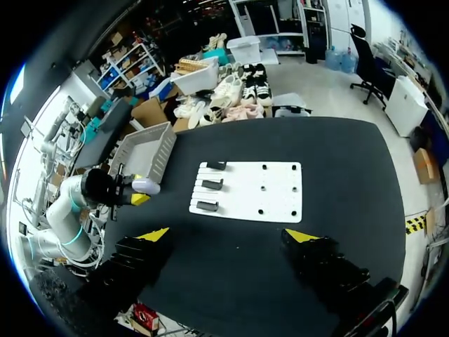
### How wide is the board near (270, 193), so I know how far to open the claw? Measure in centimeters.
Around 16.1 cm across.

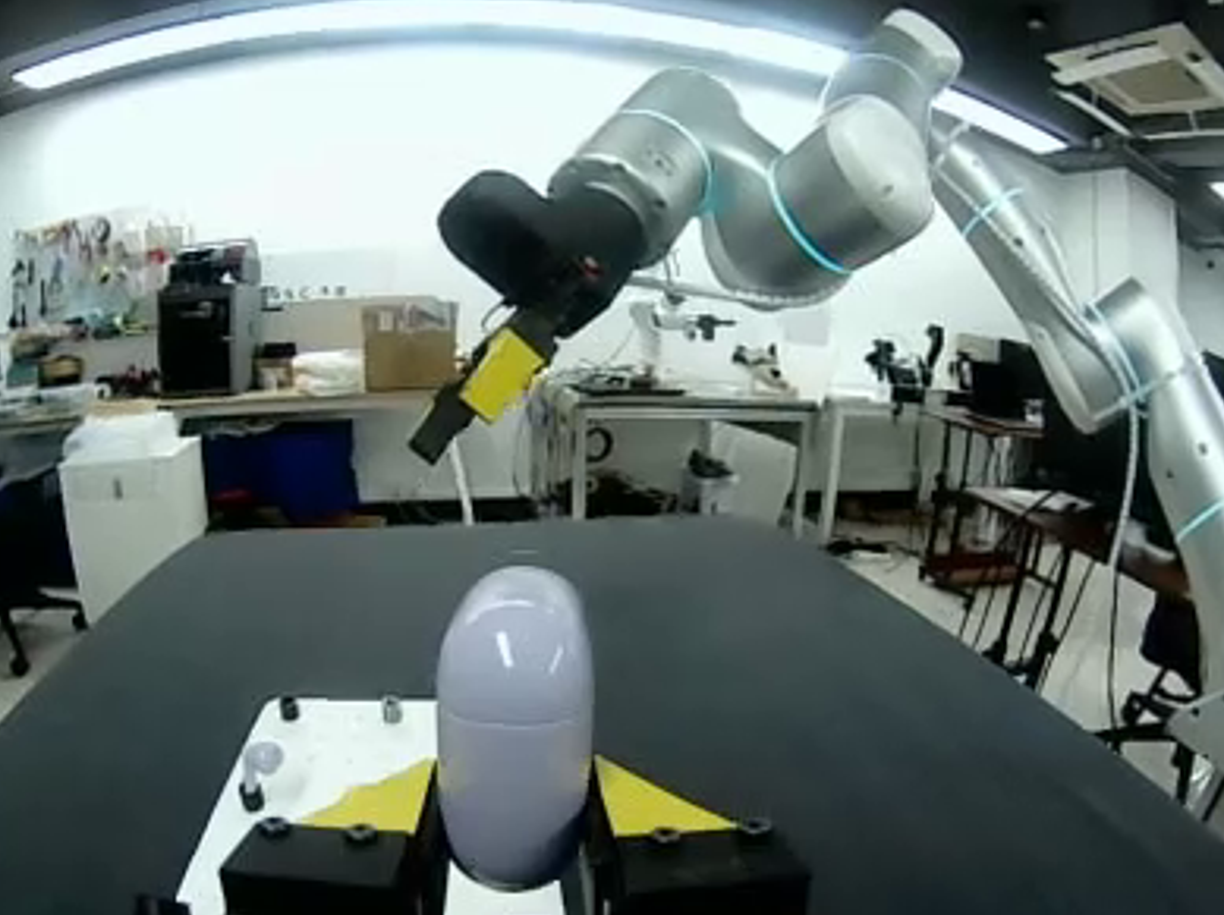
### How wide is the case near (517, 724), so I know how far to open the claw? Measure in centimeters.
Around 2.4 cm across.

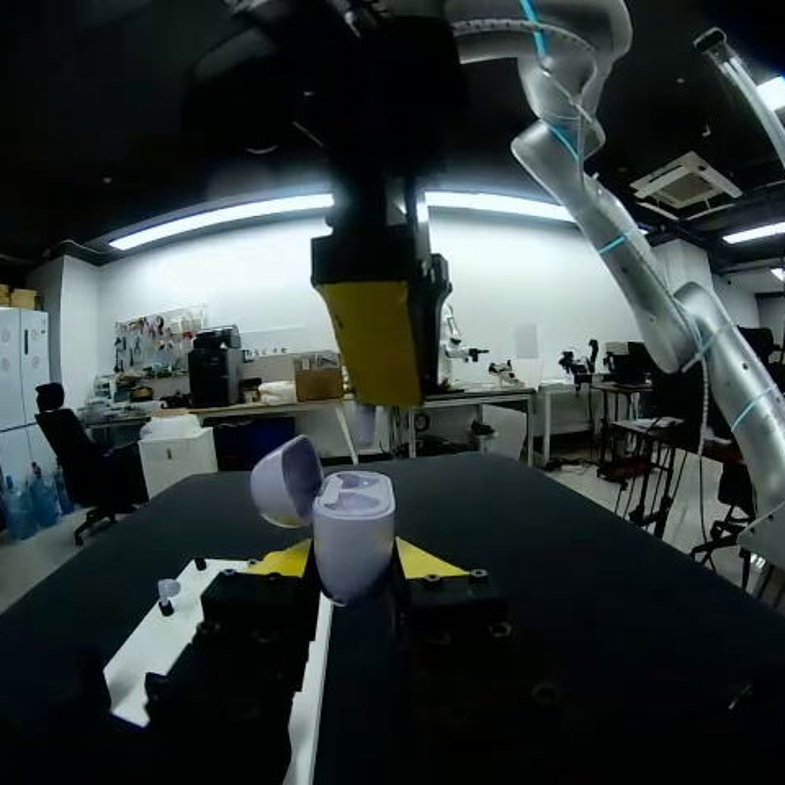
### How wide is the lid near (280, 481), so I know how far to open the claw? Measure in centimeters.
Around 2.3 cm across.

